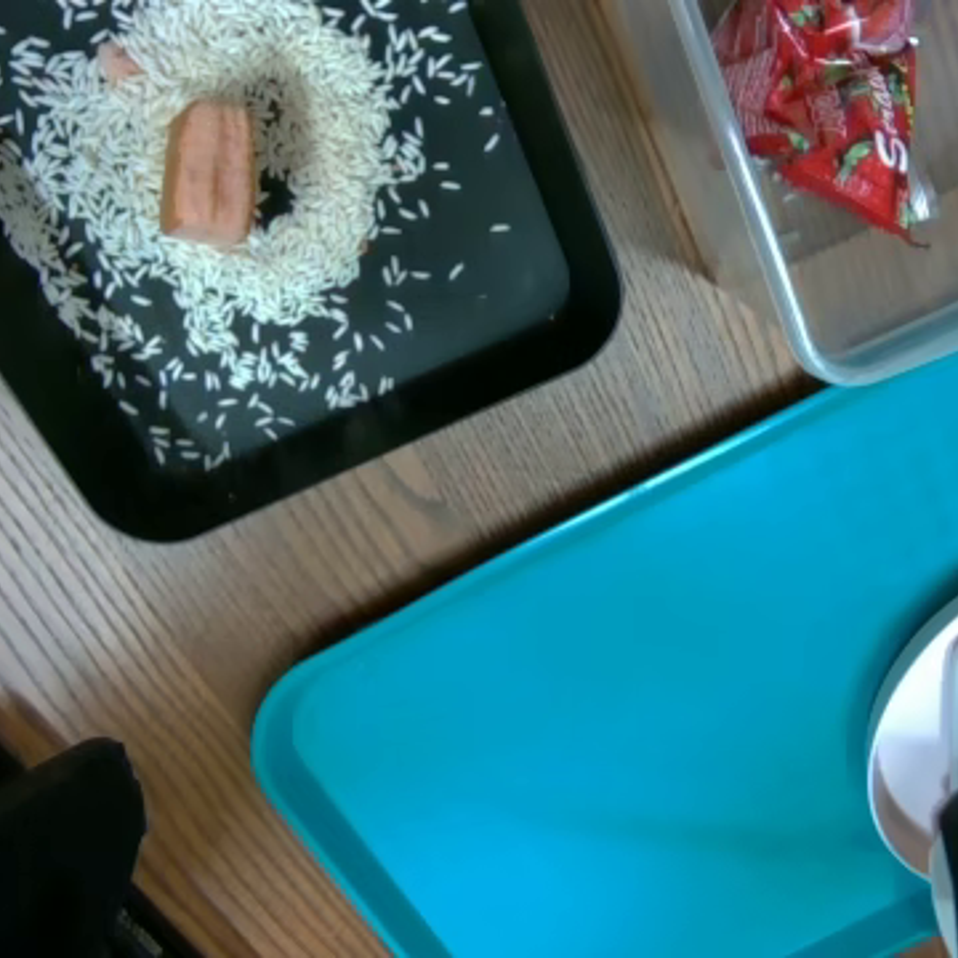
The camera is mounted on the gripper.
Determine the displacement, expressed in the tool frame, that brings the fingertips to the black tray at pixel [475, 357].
2.8 centimeters left, 2.6 centimeters down, 23.2 centimeters forward.
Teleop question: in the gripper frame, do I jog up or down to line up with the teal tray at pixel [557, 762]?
Down.
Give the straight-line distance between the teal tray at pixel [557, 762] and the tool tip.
30.3 centimeters.
